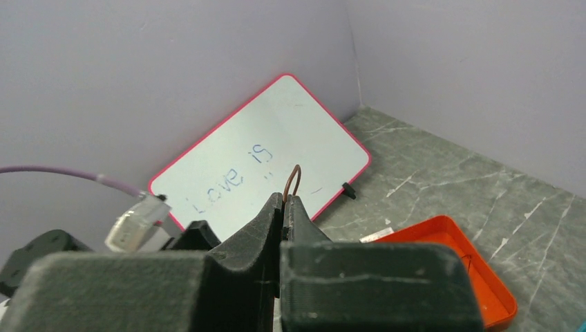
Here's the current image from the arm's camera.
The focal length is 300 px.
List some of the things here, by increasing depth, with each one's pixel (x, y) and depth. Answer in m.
- orange plastic tray: [498, 308]; 0.464 m
- whiteboard with red frame: [224, 179]; 0.651 m
- black clip: [349, 191]; 0.672 m

